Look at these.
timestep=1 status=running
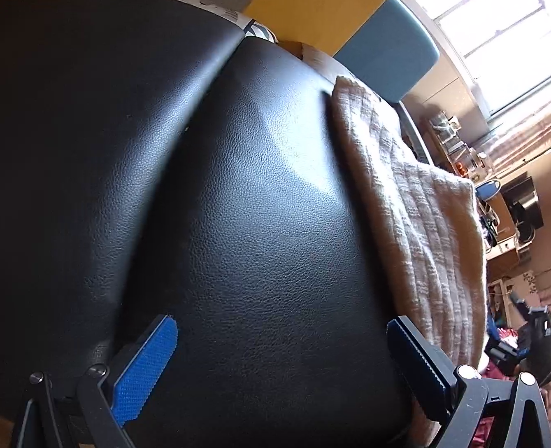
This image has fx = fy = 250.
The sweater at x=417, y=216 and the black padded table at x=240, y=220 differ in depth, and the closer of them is the black padded table.
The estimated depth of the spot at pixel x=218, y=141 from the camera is 7.4 inches.
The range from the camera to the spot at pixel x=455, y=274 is 9.0 inches.
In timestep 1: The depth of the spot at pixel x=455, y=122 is 46.5 inches.
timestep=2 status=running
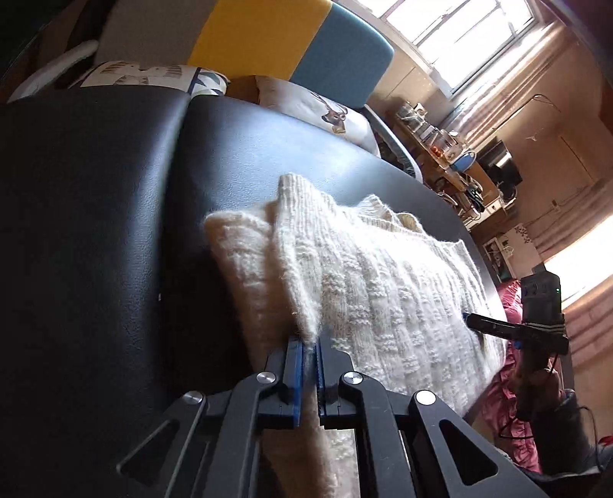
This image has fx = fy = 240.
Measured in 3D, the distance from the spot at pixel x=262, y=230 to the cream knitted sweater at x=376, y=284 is 3.5 inches.
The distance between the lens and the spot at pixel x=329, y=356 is 3.8 inches.
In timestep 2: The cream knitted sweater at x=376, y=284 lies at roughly 6.6 inches from the camera.
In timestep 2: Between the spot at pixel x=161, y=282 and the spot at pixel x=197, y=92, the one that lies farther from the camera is the spot at pixel x=197, y=92.
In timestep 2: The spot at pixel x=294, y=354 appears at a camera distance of 3.8 inches.
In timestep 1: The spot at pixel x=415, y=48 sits 29.6 inches from the camera.
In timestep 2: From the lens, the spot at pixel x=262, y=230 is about 5.9 inches away.
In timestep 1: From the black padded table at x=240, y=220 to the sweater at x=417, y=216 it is 7.9 inches.
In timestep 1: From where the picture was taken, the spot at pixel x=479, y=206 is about 54.0 inches away.
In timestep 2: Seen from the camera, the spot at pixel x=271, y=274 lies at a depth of 5.2 inches.
